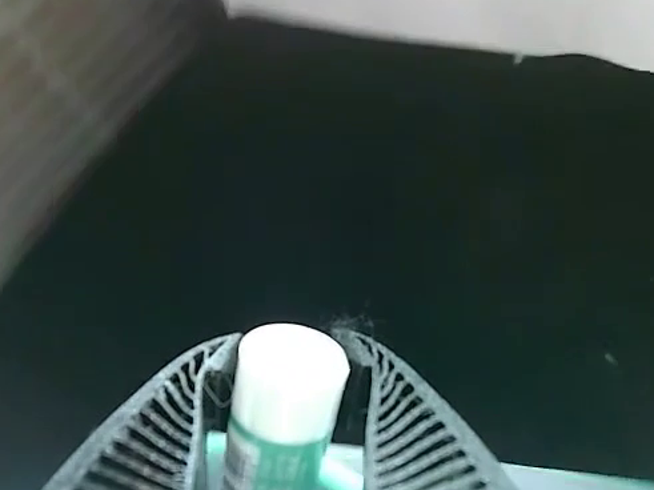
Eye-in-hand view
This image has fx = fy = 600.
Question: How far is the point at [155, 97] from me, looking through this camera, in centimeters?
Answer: The point at [155, 97] appears at a camera distance of 62.2 centimeters.

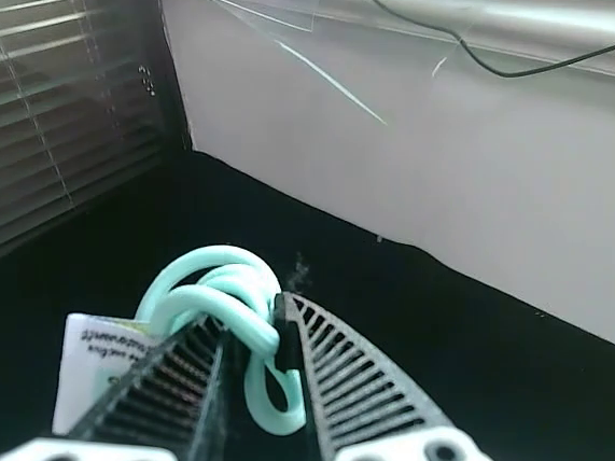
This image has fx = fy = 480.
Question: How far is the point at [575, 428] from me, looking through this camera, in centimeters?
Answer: The point at [575, 428] appears at a camera distance of 36.9 centimeters.

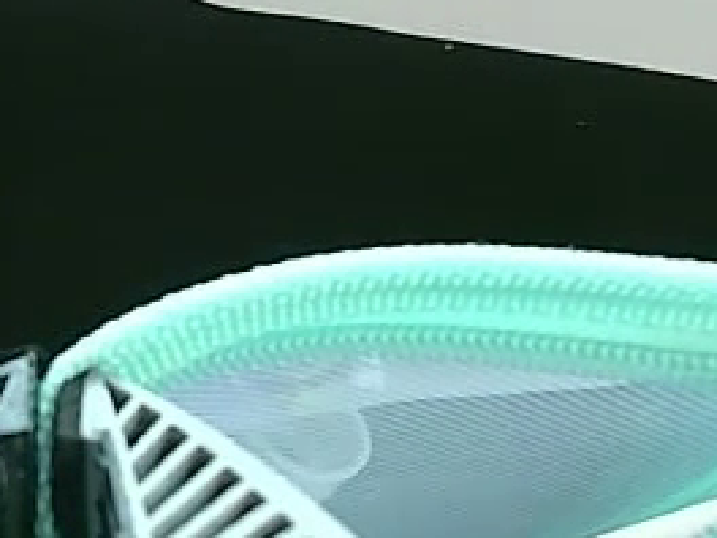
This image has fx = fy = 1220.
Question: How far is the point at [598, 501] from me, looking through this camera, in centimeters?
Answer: The point at [598, 501] appears at a camera distance of 18.8 centimeters.

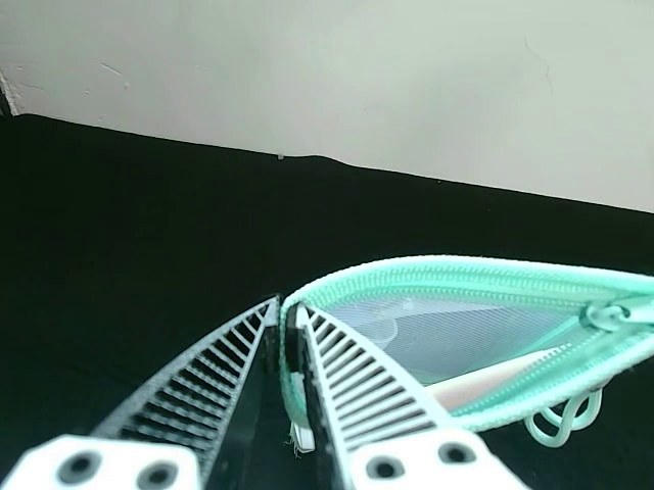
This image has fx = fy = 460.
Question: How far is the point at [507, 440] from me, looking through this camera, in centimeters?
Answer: The point at [507, 440] appears at a camera distance of 26.9 centimeters.

